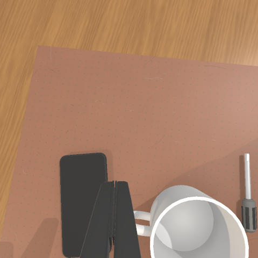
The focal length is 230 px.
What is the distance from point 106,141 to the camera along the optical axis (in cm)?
34.9

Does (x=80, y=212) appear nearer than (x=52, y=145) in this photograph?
Yes

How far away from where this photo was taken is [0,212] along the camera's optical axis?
348mm

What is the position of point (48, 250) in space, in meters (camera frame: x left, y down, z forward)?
(0.114, 0.172, 0.334)

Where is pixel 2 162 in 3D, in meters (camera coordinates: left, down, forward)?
(0.191, 0.051, 0.358)

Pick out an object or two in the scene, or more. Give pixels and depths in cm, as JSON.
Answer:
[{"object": "screwdriver", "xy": [248, 202], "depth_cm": 30.3}, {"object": "mug", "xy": [192, 226], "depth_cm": 31.7}, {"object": "phone", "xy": [79, 196], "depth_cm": 33.2}]

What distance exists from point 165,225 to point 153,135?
0.127 metres

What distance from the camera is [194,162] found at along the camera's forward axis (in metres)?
0.333

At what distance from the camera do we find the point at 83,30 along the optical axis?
37.8 cm

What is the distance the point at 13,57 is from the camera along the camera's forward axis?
0.381 meters

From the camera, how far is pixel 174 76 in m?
0.353

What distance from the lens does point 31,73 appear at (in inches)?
14.76

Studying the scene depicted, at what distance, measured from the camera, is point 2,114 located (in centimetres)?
36.9

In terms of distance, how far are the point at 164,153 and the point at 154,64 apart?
0.140 metres

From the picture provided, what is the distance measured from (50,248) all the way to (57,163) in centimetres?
12.0

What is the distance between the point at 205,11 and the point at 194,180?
0.266 meters

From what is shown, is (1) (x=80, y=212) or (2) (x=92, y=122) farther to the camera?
(2) (x=92, y=122)
